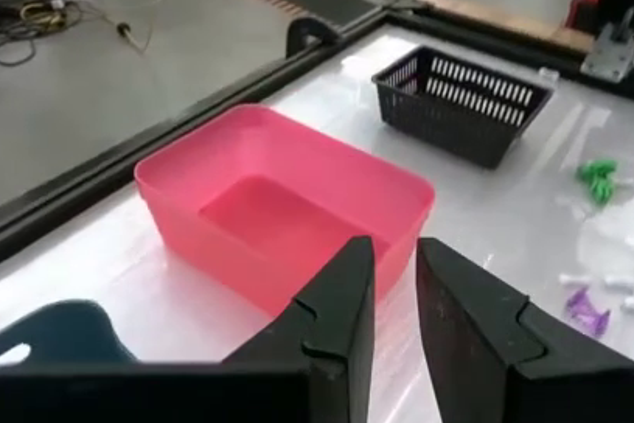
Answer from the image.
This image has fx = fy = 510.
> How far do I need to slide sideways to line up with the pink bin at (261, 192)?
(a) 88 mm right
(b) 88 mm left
b
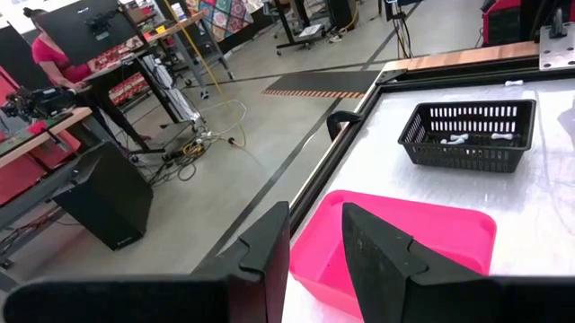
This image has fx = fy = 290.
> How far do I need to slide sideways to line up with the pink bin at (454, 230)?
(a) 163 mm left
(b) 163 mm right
b
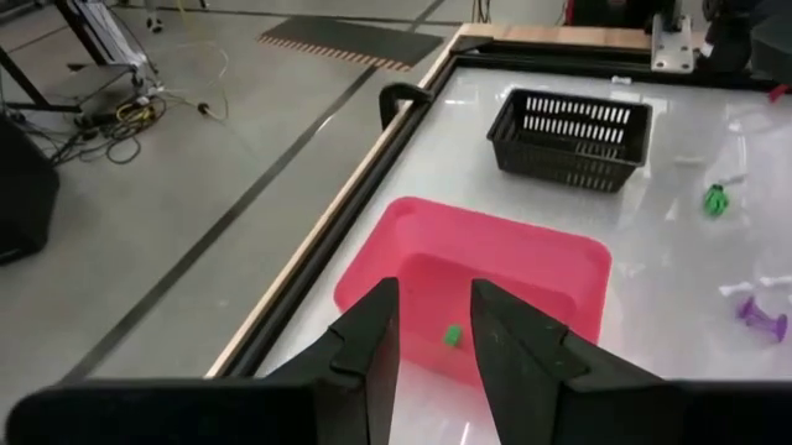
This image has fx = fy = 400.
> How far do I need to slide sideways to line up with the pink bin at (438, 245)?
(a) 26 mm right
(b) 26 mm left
a
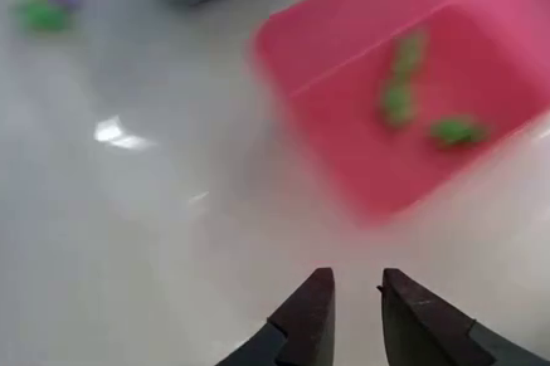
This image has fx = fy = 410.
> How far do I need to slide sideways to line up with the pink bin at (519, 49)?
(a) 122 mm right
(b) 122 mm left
a
